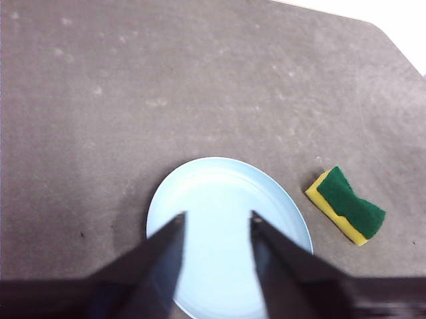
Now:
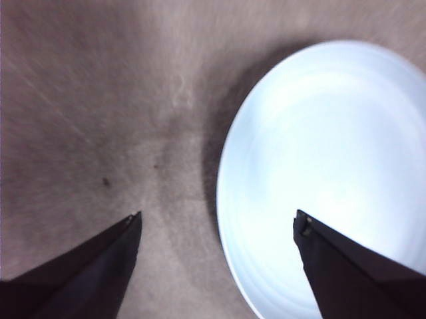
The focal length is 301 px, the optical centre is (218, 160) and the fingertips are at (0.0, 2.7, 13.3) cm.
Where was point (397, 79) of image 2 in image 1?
[253, 175]
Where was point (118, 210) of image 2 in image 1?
[88, 250]
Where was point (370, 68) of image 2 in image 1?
[235, 170]
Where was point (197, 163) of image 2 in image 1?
[137, 224]
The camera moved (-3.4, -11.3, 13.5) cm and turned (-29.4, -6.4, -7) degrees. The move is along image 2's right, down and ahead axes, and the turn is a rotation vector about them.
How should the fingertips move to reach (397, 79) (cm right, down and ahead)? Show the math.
Same point in image 1: (253, 175)
Lens distortion: small
Without the rotation = (253, 175) rotated by (29.4, 6.4, 7) degrees = (302, 16)
Shift in x = 302 - 397 = -95 px
Pixels from centre = 302 - 218 = 84 px
Depth = (focal length × move right - pixels from centre × move ahead) / shift = (301 × (-3.4) - 84 × 13.5) / (-95) = (-1023.4 - 1134) / (-95) = -2157.4 / (-95) = 22.7 cm
Right of the camera ≈ 13.4 cm
Down from the camera ≈ -6.0 cm
From the fingertips = (right, down, depth) - fingertips = (13.4, -6.0, 22.7) - (0.0, 2.7, 13.3) = (13.4, -8.7, 9.4) cm
Is that point where the fingertips would close? no
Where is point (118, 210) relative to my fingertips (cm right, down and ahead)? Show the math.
Same point in image 1: (88, 250)
Lens distortion: small
Without the rotation = (88, 250) rotated by (29.4, 6.4, 7) degrees = (127, 78)
Shift in y = 78 - 210 = -132 px
Pixels from centre = 78 - 160 = -82 px
Depth = (focal length × move down - pixels from centre × move ahead) / shift = (301 × (-11.3) - (-82) × 13.5) / (-132) = (-3401.3 - (-1107)) / (-132) = -2294.3 / (-132) = 17.4 cm
Right of the camera = (x - centre x) × depth / focal length = (118 - 218) × 17.4 / 301 = -5.8 cm
Down from the camera = (y - centre y) × depth / focal length = (210 - 160) × 17.4 / 301 = 2.9 cm
From the fingertips = (right, down, depth) - fingertips = (-5.8, 2.9, 17.4) - (0.0, 2.7, 13.3) = (-5.8, 0.2, 4.1) cm
Is that point where the fingertips would close? no
